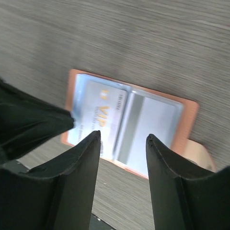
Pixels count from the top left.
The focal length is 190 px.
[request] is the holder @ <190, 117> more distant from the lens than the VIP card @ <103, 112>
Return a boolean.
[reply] false
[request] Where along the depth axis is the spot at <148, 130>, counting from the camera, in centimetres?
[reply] 21.0 cm
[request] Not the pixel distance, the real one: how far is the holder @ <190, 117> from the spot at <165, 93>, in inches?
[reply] 1.4 in
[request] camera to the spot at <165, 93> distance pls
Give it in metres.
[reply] 0.202 m
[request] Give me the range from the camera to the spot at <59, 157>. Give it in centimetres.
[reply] 9.5 cm
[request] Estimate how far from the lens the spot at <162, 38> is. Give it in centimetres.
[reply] 19.4 cm
